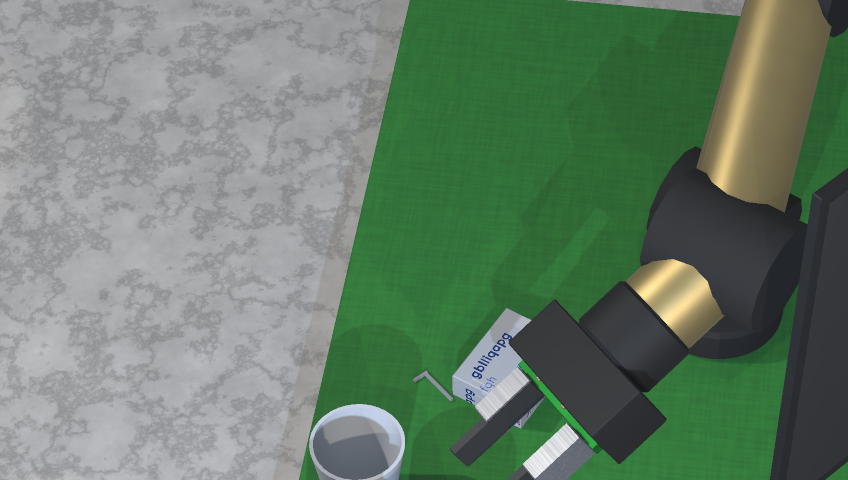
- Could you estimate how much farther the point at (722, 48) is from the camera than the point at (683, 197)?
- Roughly 0.52 metres
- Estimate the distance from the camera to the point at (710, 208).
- Roughly 1.71 metres
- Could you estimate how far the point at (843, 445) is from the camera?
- Roughly 1.77 metres
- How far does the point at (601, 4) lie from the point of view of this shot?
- Roughly 2.28 metres
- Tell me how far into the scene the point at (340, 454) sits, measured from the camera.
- Roughly 1.91 metres
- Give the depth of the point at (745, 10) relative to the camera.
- Roughly 1.79 metres
